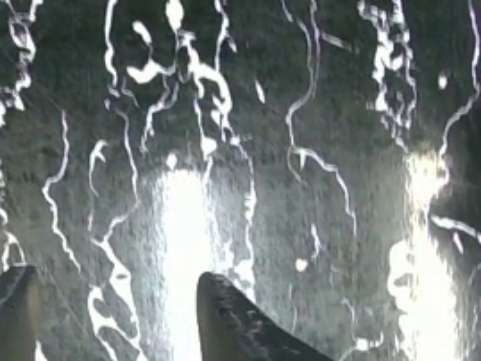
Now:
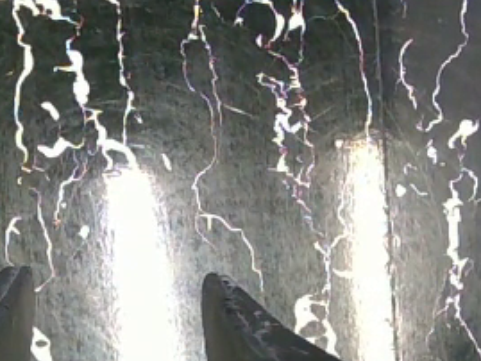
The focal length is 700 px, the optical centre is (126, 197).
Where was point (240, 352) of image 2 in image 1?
on the gripper
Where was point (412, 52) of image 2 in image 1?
out of view
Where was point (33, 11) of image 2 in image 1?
out of view
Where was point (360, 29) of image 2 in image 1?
out of view
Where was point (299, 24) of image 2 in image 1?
out of view
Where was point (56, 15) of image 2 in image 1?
out of view
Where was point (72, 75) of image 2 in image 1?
out of view
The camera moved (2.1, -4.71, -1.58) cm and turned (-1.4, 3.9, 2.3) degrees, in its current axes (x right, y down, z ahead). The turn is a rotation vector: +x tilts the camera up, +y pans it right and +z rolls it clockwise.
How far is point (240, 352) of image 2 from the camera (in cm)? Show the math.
In image 1: it moves with the camera, so can't triangulate
Depth by eye ≈ 10.7 cm
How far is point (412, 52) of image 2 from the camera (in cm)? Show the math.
In image 1: out of view, so can't triangulate
Depth by eye ≈ 40.6 cm
